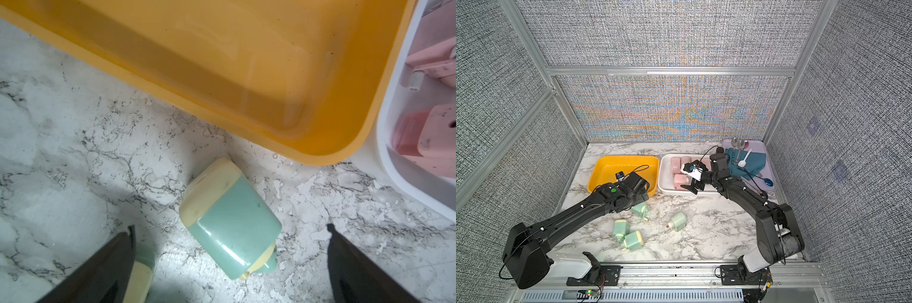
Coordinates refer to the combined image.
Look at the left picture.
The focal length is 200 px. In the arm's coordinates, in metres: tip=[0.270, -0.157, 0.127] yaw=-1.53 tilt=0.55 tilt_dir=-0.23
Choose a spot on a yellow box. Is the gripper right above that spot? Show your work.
Yellow box: at (336, 156)
Where the gripper would land: (216, 211)
Gap right in the image ≈ 0.095 m
Gap up in the image ≈ 0.032 m
Image right, in the arm's axes = (cos(yaw), sin(yaw)) = (cos(-1.53), sin(-1.53)) = (0.041, -0.999)
Image up, in the arm's axes = (-sin(yaw), cos(yaw)) = (0.999, 0.041)
Move = gap right × image right + gap up × image up = 0.095 × (0.041, -0.999) + 0.032 × (0.999, 0.041) = (0.036, -0.094) m
Target = tip + move = (0.270, -0.157) + (0.036, -0.094) = (0.306, -0.251) m
Length of the move = √(0.036² + (-0.094)²) = 0.101 m
Lined up (within 0.02 m)? 0.101 ≥ 0.02, so no
